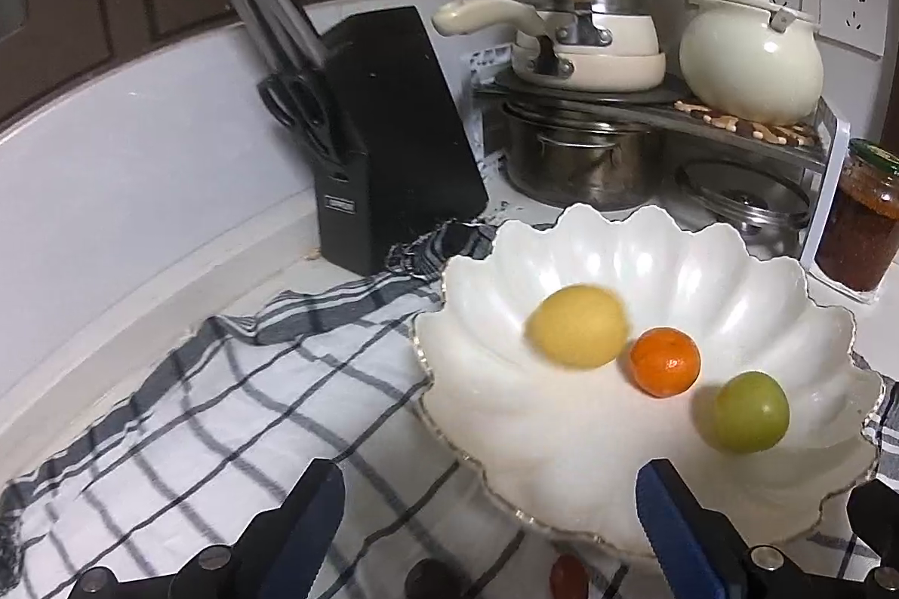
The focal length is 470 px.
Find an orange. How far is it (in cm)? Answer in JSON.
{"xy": [665, 359], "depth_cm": 27.5}
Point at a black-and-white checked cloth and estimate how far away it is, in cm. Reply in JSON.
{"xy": [220, 431], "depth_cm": 29.3}
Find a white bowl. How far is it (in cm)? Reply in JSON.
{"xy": [560, 444], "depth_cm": 27.2}
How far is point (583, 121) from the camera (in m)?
0.436
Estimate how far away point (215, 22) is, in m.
0.318
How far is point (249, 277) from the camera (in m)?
0.413
